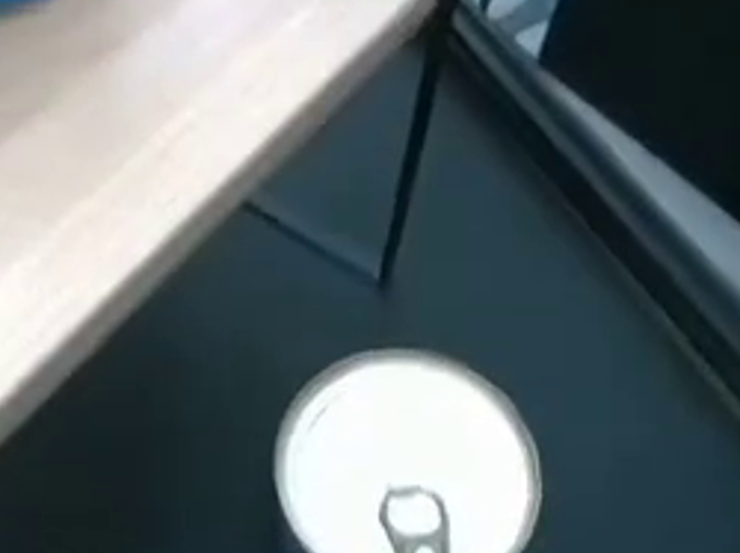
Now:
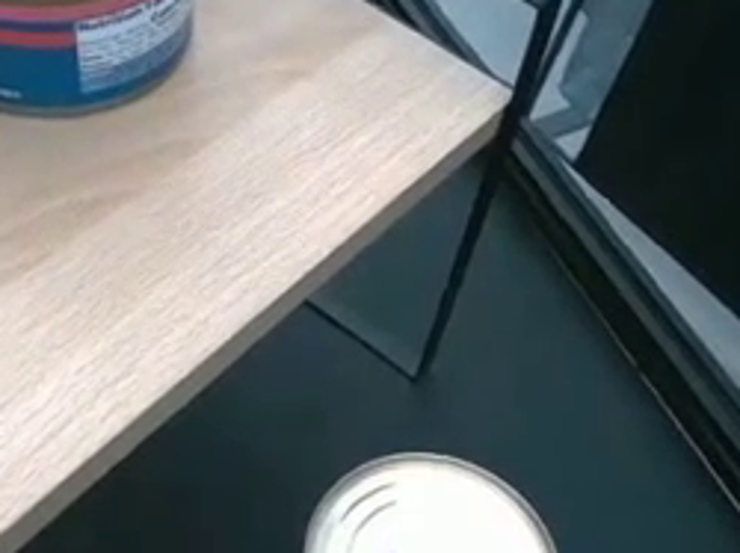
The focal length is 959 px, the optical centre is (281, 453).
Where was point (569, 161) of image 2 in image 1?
[528, 53]
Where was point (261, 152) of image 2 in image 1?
[186, 44]
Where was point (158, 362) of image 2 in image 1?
[92, 273]
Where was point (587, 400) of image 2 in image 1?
[557, 288]
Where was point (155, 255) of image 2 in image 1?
[81, 162]
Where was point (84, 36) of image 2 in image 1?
out of view
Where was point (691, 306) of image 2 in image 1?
[664, 194]
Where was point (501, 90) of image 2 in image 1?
out of view
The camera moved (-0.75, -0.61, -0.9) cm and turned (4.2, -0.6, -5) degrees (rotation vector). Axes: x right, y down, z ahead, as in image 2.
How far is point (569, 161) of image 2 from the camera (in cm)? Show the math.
Same point in image 1: (528, 53)
Lens distortion: small
Without the rotation = (528, 53) rotated by (-4.2, 0.6, 5) degrees = (562, 155)
Parallax in x = 562 − 569 = -7 px, too small to triangulate
Depth by eye ≈ 167.1 cm
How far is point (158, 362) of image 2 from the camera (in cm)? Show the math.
Same point in image 1: (92, 273)
Lens distortion: small
Without the rotation = (92, 273) rotated by (-4.2, 0.6, 5) degrees = (118, 330)
Parallax in x = 118 − 158 = -40 px
Pixels from centre = 118 − 281 = -163 px
Depth = (focal length × move right − pixels from centre × move ahead) ÷ parallax = (959 × (-0.75) − (-163) × (-0.9)) ÷ (-40) = (-719.25 − 146.7) ÷ (-40) = -865.95 ÷ (-40) = 21.6 cm
